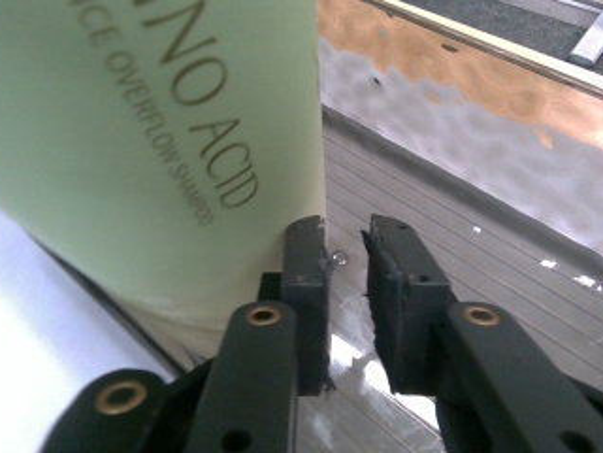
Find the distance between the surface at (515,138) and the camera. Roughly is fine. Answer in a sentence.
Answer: The camera sees the surface at (515,138) at a depth of 170mm.
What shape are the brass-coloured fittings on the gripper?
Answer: They are round rings with a hole in the middle.
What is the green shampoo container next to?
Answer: It is right next to the black gripper's left finger.
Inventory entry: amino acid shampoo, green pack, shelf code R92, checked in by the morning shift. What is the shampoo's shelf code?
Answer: R92
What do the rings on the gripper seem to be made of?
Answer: They seem to be made of a brass-coloured metal.
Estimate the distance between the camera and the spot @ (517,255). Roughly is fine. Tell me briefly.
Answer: The camera depth at the spot @ (517,255) is 186mm.
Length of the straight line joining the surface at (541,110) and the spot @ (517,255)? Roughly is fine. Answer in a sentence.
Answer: Going straight from the surface at (541,110) to the spot @ (517,255) covers 67mm.
